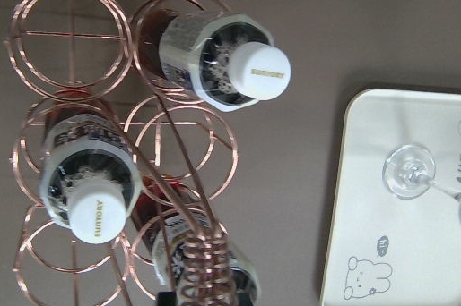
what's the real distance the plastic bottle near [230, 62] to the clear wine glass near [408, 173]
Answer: Approx. 37.8 centimetres.
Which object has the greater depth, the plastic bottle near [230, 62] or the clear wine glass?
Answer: The clear wine glass.
